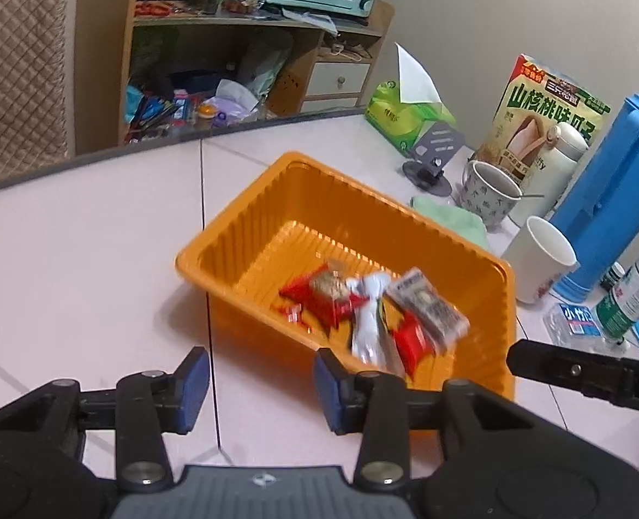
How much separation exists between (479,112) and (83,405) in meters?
1.295

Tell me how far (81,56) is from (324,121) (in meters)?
0.788

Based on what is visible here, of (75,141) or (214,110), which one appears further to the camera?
(75,141)

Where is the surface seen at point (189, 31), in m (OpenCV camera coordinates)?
(-0.412, -0.765, 1.155)

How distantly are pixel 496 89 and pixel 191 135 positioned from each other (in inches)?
38.43

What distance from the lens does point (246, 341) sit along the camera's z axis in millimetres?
323

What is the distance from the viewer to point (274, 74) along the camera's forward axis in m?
1.191

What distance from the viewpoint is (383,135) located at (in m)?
0.695

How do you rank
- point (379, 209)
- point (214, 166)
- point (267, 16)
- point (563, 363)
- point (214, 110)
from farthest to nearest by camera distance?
point (214, 110) > point (267, 16) > point (214, 166) > point (379, 209) > point (563, 363)

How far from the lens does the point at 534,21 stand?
0.894 metres

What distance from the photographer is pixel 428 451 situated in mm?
304

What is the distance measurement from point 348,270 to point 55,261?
28.5 centimetres

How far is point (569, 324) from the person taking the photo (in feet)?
1.450

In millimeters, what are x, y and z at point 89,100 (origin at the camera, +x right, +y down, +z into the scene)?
(-623, -448, 936)

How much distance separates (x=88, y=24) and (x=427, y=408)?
1.155 meters

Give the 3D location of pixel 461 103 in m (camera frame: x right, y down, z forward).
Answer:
(0.462, -0.487, 1.173)

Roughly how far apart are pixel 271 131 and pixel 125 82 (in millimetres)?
447

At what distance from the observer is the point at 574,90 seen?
1.787 ft

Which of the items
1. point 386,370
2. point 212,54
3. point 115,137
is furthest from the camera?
point 212,54

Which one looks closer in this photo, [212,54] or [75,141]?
[75,141]

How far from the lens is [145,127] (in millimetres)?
919

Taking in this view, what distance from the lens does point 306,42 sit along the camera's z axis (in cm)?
110.6
